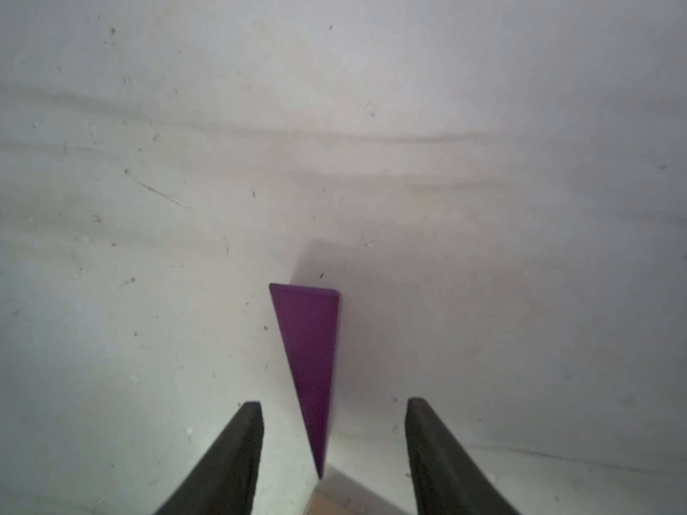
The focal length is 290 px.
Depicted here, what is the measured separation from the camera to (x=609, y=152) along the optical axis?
138mm

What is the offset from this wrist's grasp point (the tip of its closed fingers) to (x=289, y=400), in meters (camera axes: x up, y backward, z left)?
(-0.009, -0.030, 0.021)

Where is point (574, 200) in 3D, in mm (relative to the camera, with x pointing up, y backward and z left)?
(24, -135, -104)

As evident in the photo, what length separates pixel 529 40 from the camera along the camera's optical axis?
0.480ft

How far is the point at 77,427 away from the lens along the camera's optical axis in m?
0.13

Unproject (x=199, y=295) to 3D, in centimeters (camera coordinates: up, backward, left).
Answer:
(-1.6, -13.2, 6.8)

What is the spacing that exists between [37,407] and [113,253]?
0.236 ft

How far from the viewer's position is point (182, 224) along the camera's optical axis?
0.450 ft

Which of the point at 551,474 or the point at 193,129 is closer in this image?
the point at 551,474

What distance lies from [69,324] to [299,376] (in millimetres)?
116

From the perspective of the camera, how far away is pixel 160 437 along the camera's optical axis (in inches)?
4.91

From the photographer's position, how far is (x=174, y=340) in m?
0.13

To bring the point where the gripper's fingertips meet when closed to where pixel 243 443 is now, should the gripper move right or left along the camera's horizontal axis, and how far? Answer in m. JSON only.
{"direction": "left", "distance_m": 0.023}

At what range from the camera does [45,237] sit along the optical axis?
0.14 metres

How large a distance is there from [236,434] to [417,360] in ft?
0.26

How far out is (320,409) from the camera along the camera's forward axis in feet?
0.35

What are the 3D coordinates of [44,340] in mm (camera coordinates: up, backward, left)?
(-37, -131, 142)

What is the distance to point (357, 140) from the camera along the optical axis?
0.14 metres

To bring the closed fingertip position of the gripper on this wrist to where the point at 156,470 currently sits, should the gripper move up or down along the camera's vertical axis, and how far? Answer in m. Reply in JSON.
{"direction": "down", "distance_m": 0.037}

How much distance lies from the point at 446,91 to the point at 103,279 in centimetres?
18.7

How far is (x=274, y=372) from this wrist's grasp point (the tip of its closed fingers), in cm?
4.2

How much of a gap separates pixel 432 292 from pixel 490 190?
5.2 centimetres

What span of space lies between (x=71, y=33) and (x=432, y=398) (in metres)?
0.26
